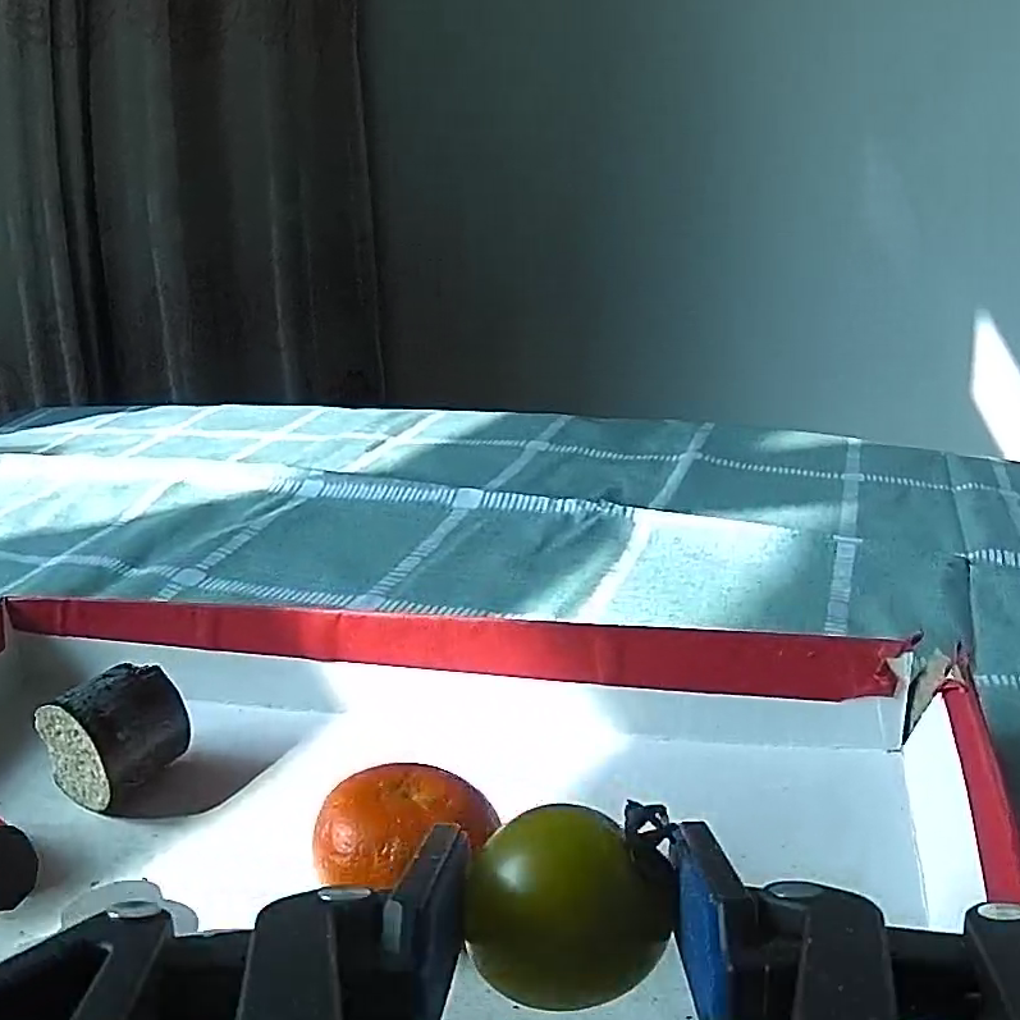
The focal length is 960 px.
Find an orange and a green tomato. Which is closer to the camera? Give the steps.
Orange: at (374, 819), depth ≈ 20.4 cm
Green tomato: at (566, 924), depth ≈ 12.4 cm
Comparison: 12.4 < 20.4
Closer to the camera: green tomato
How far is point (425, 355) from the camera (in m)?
1.322
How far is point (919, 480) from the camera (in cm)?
49.3
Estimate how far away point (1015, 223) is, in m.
0.844
